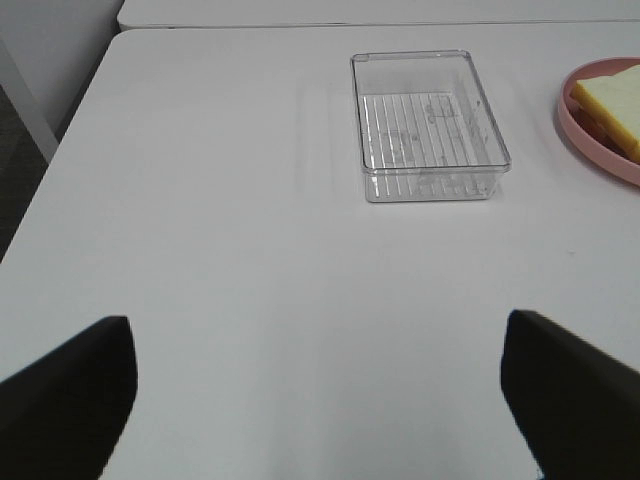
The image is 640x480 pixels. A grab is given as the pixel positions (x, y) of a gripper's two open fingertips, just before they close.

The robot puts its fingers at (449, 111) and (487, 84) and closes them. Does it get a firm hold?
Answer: Yes

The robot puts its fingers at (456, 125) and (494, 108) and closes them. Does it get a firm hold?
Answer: Yes

